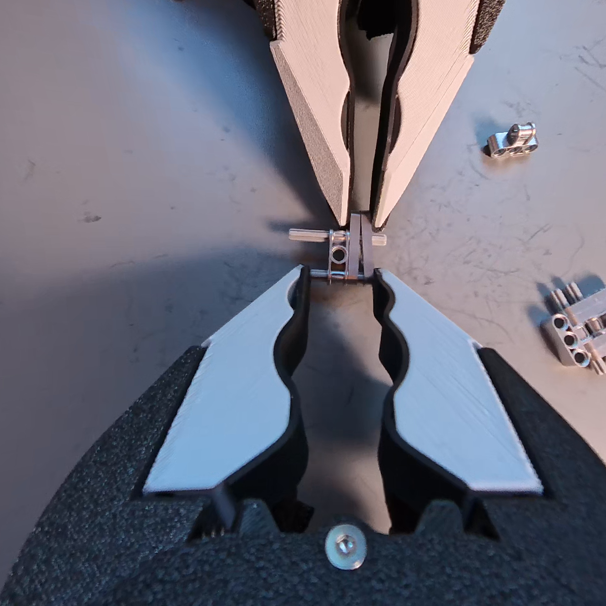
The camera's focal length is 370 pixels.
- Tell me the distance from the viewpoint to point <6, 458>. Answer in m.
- 0.143 meters
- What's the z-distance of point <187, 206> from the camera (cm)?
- 16.4 centimeters
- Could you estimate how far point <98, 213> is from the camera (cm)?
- 16.4 centimeters
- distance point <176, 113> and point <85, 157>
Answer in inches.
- 1.7 inches
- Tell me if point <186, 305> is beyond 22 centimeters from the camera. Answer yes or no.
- no
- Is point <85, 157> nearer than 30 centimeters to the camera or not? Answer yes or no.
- yes
